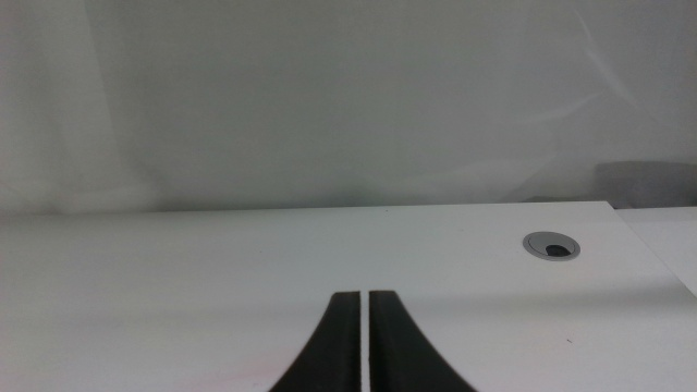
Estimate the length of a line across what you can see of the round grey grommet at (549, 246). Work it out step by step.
Physical span ≈ 5.7 cm
Opposite edges: (524, 246), (579, 246)
Apparent span = 579 - 524 = 55 px
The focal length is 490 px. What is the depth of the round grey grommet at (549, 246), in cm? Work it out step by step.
Distance from the camera = focal length · physical span / apparent span = 490 · 5.7 / 55 = 50.8 cm
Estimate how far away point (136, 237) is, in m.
0.559
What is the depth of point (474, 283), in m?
0.458
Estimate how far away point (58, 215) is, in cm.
62.1
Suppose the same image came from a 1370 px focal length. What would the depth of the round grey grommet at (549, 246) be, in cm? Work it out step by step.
Distance from the camera = focal length · physical span / apparent span = 1370 · 5.7 / 55 = 142.0 cm
